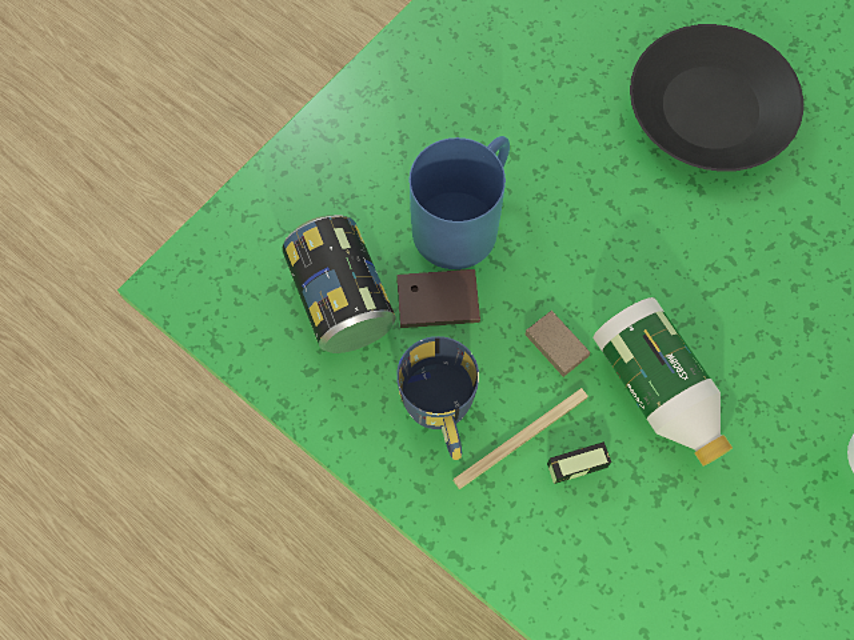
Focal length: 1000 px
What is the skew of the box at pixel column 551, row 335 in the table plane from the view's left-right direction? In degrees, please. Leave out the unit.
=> 51
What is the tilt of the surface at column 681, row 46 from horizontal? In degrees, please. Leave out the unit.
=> 34
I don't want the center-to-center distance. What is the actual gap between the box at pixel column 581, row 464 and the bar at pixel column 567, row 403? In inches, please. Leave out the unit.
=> 1
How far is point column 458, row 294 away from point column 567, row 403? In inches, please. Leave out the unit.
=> 6
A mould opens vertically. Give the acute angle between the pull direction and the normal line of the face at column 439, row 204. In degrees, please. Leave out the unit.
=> 1
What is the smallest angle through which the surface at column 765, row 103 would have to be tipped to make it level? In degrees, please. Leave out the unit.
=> 24
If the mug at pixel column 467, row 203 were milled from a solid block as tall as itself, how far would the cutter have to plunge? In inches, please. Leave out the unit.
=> 4
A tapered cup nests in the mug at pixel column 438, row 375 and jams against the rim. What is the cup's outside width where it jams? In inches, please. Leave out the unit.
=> 3
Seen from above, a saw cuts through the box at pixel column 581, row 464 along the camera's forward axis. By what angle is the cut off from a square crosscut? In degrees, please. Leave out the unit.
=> 17
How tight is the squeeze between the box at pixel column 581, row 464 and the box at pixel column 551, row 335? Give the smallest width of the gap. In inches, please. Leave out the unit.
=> 3
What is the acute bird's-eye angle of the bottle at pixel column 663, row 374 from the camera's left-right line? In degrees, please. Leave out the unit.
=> 61
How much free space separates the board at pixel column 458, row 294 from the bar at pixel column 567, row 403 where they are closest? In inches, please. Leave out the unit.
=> 4
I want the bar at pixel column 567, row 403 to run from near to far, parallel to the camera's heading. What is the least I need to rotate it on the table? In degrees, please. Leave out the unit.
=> 55
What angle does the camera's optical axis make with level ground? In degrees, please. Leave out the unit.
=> 69
